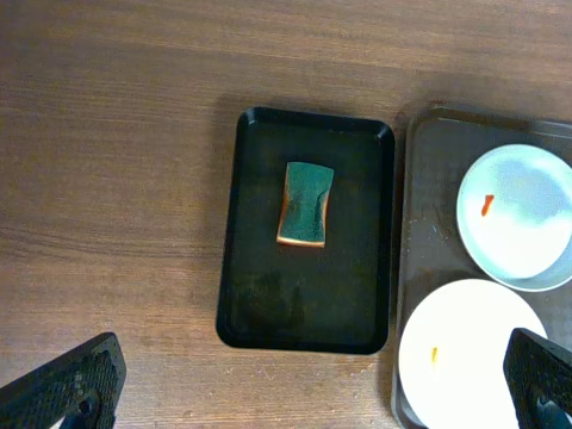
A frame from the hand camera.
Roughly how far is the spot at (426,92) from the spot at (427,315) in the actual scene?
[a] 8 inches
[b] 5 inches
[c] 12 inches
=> [c] 12 inches
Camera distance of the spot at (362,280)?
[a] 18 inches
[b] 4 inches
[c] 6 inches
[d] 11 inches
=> [a] 18 inches
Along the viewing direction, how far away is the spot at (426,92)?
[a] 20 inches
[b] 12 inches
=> [a] 20 inches
